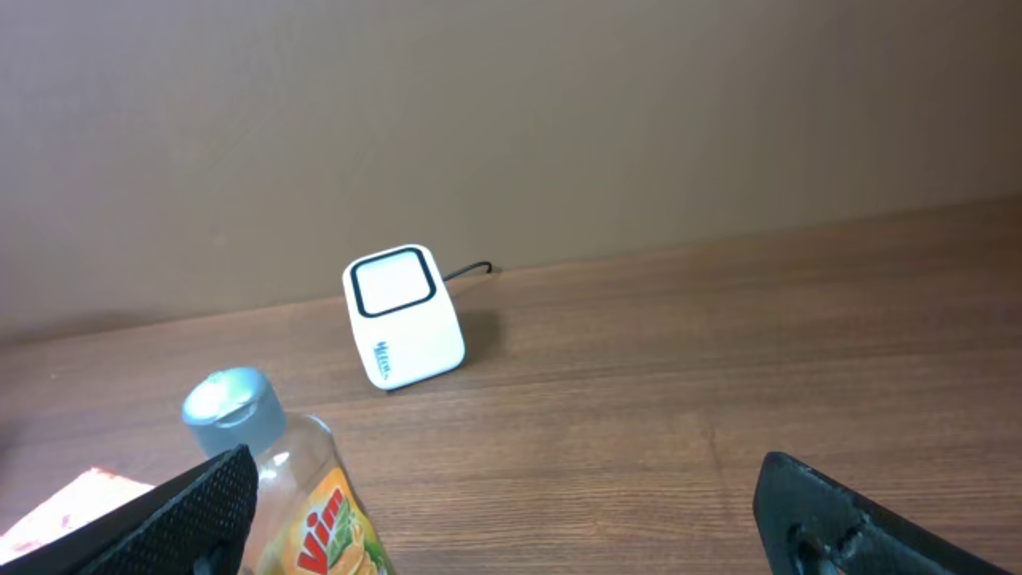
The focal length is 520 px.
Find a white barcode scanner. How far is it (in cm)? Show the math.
Position in the image: (409, 341)
Opposite edges: (353, 331), (449, 299)
Apparent size = sqrt((449 - 353)**2 + (331 - 299)**2) = 101 px
True size ~ 8.7 cm
Distance = focal length * true size / apparent size = 520 * 8.7 / 101 = 44.8 cm
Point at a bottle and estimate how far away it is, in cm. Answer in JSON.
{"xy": [310, 534], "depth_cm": 20.6}
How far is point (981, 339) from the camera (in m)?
0.372
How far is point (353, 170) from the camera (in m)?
0.607
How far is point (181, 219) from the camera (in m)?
0.657
